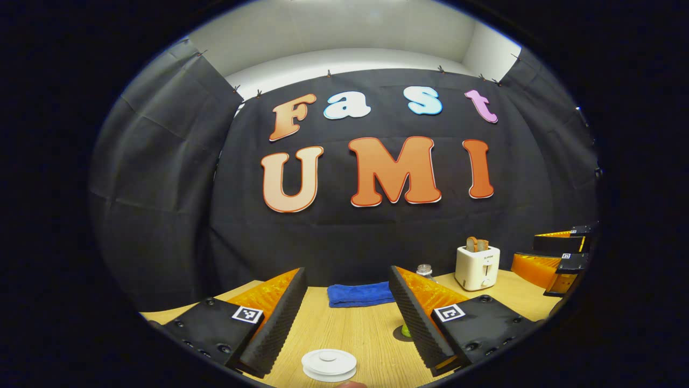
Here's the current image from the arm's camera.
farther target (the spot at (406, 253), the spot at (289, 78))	the spot at (289, 78)
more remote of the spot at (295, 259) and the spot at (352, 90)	the spot at (352, 90)
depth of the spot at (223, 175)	790 millimeters
